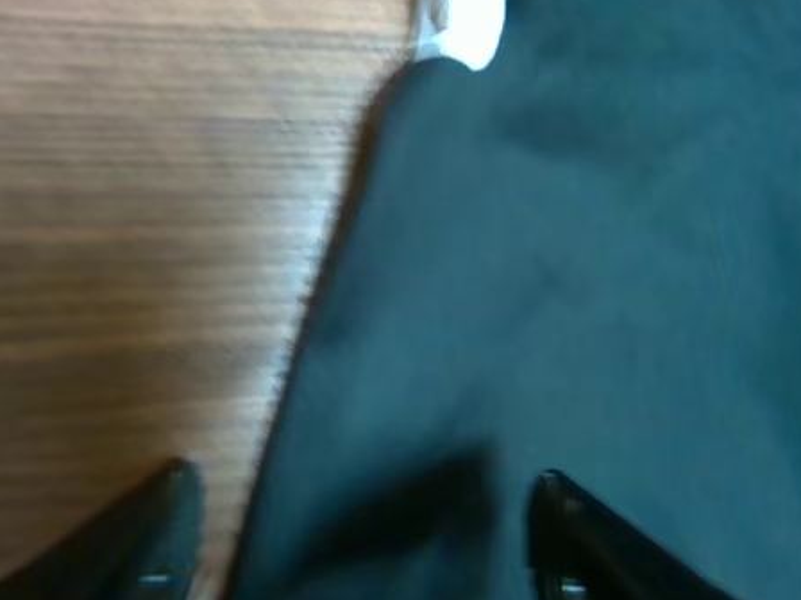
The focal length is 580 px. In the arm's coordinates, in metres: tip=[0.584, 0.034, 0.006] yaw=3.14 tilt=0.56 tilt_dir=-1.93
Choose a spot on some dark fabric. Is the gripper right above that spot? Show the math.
Dark fabric: at (626, 308)
Going straight down, the gripper lands at: (349, 473)
Error right in the image: about 0.058 m
Error up in the image: about 0.031 m
Image right, in the arm's axes = (cos(yaw), sin(yaw)) = (cos(3.14), sin(3.14)) = (-1.000, 0.002)
Image up, in the arm's axes = (-sin(yaw), cos(yaw)) = (-0.002, -1.000)
Move = error right * image right + error up * image up = 0.058 * (-1.000, 0.002) + 0.031 * (-0.002, -1.000) = (-0.058, -0.031) m
Target = tip + move = (0.584, 0.034) + (-0.058, -0.031) = (0.526, 0.003) m
Length of the move = sqrt((-0.058)^2 + (-0.031)^2) = 0.066 m
Lined up (within 0.02 m)? 0.066 >= 0.02, so no
